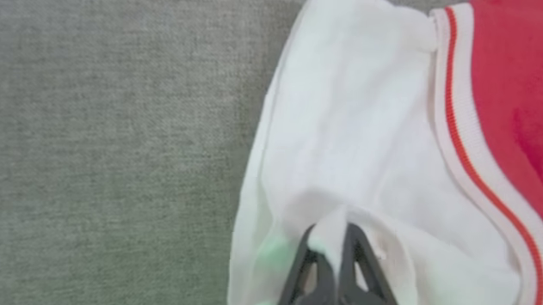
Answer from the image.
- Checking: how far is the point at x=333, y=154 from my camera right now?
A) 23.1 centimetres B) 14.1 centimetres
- B
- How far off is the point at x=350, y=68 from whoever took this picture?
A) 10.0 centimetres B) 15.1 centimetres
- B
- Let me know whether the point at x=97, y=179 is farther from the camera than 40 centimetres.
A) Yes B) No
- B
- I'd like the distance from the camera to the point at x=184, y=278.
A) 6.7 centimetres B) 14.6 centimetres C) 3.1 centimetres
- B
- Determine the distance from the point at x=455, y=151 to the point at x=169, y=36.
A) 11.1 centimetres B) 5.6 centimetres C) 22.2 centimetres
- A
